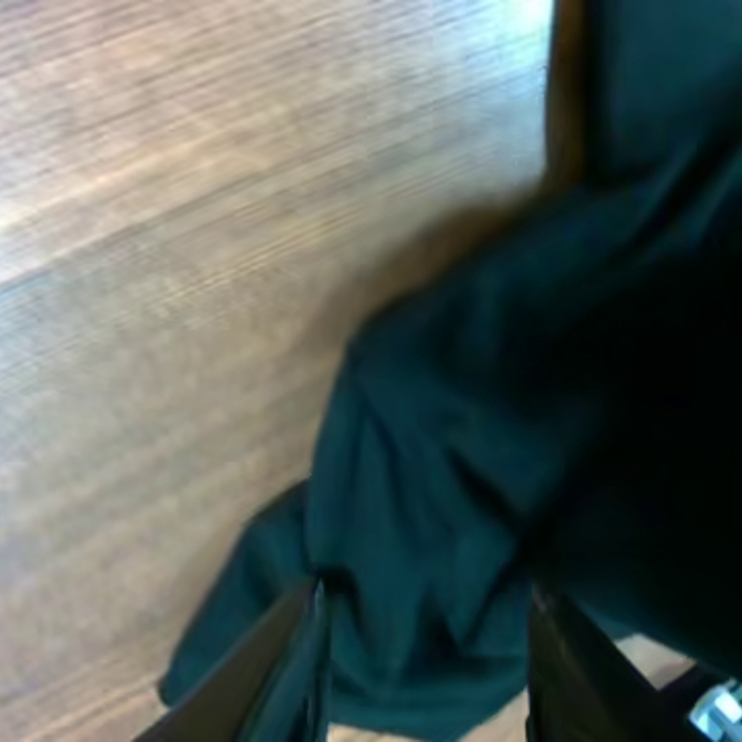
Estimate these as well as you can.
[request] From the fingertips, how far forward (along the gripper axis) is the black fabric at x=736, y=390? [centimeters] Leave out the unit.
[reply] 12.8
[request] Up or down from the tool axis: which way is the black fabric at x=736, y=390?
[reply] down
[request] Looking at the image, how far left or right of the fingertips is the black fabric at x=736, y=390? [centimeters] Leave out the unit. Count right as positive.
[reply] 10.2
